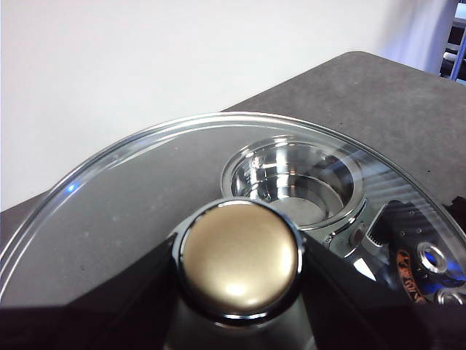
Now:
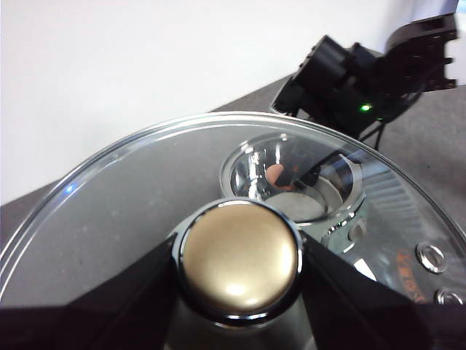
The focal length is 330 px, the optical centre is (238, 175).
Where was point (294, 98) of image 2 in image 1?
moved
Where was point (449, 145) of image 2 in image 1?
[449, 149]
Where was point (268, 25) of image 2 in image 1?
[268, 31]
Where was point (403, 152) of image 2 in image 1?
[403, 156]
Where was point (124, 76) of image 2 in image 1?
[125, 81]
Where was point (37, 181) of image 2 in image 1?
[38, 186]
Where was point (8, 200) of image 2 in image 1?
[9, 205]
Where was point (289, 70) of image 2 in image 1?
[289, 75]
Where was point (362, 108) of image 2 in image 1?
moved
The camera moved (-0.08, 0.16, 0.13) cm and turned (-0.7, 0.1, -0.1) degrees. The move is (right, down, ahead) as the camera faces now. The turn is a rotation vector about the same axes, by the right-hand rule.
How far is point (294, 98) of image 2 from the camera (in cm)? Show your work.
Match in image 1: it moved, so can't triangulate
Depth ≈ 40.1 cm
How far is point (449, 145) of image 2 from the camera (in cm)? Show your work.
Match in image 1: (449, 149)
Lens distortion: small
Without the rotation = (449, 149) rotated by (0.7, -0.1, 0.1) degrees = (448, 145)
Disparity in x = 448 - 449 = -1 px, too small to triangulate
Depth ≈ 73.7 cm
